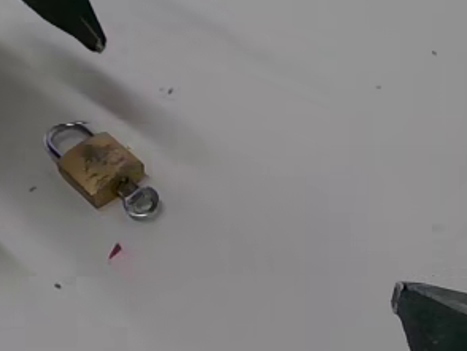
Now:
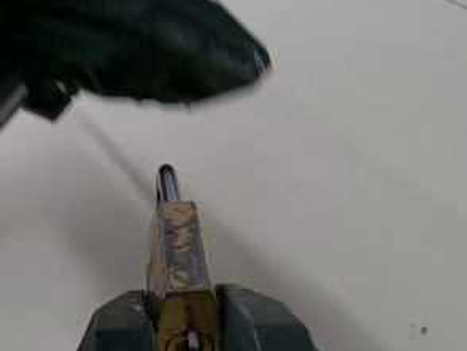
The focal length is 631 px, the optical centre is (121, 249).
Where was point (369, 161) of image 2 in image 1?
out of view
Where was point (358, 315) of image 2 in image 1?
[112, 87]
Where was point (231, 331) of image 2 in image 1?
on the gripper
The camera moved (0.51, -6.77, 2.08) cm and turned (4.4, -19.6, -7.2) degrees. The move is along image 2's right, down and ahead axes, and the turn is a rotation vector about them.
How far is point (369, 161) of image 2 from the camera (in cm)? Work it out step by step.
In image 1: out of view, so can't triangulate
Estimated depth ≈ 28.6 cm
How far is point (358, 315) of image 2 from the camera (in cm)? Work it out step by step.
In image 1: (112, 87)
Lens distortion: small
Corrected for the turn = (112, 87) rotated by (-4.4, 19.6, 7.2) degrees = (352, 144)
Parallax in y = 144 - 315 = -171 px
Pixels from centre = 144 - 249 = -105 px
Depth = (focal length * move down - pixels from centre * move ahead) / parallax = (631 * (-6.77) - (-105) * 2.08) / (-171) = (-4271.87 - (-218.4)) / (-171) = -4053.47 / (-171) = 23.7 cm
